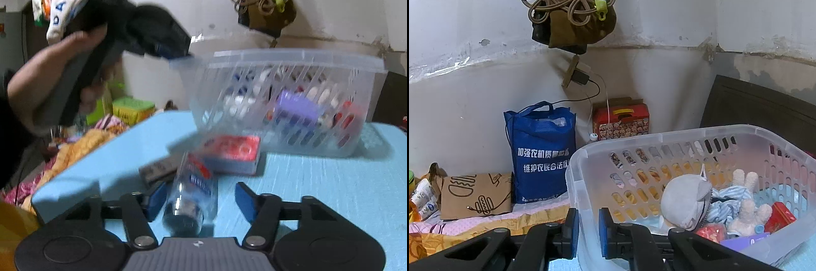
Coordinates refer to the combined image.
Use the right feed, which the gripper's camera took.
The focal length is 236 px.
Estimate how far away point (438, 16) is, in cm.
61.9
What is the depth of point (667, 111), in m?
1.166
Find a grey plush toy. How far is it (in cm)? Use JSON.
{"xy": [685, 201], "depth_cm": 23.5}
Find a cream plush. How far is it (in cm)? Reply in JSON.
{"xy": [746, 214], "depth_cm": 22.7}
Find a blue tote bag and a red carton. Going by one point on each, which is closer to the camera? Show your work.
Blue tote bag: pixel (539, 157), depth ≈ 83.8 cm
Red carton: pixel (621, 122), depth ≈ 102.3 cm
Depths: 83.8 < 102.3
Answer: blue tote bag
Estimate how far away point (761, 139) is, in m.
0.270
